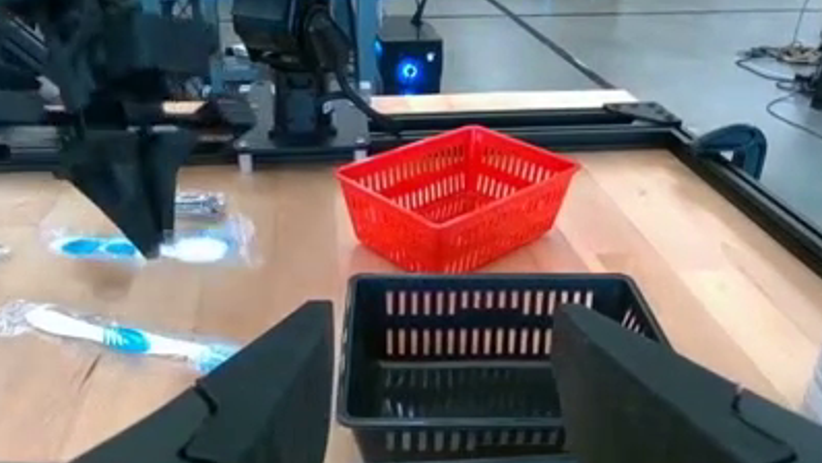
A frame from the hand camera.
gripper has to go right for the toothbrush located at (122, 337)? No.
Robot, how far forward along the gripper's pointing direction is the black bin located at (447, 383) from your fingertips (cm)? ~21.7 centimetres.
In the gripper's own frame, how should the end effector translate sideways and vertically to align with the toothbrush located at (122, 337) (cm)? 16.8 centimetres left and 15.0 centimetres down.
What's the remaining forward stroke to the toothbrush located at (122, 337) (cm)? ~24.9 centimetres.
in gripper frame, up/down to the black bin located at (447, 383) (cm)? 15.9 centimetres down.
